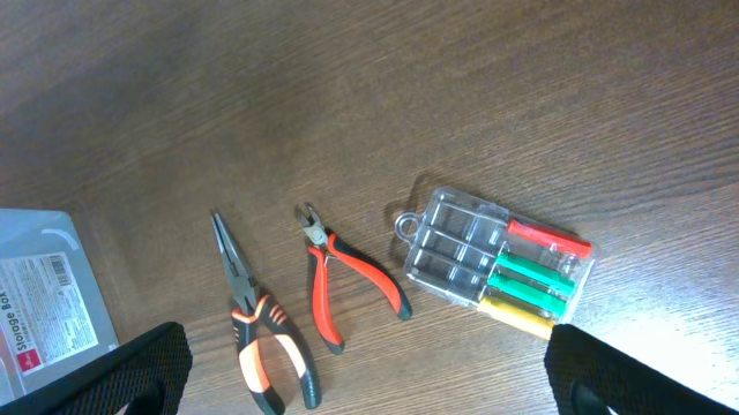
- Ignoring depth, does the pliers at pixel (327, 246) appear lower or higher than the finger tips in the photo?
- higher
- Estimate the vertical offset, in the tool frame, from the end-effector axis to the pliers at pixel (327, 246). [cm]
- down: 7 centimetres
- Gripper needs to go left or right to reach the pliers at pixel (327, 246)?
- left
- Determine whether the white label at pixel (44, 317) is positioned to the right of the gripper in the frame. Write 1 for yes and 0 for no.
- 0
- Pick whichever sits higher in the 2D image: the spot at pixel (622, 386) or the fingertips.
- the fingertips
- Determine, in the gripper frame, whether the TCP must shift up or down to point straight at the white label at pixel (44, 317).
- down
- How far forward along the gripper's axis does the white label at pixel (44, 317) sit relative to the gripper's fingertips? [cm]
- approximately 13 centimetres
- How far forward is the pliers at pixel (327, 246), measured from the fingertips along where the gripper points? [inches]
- approximately 7 inches
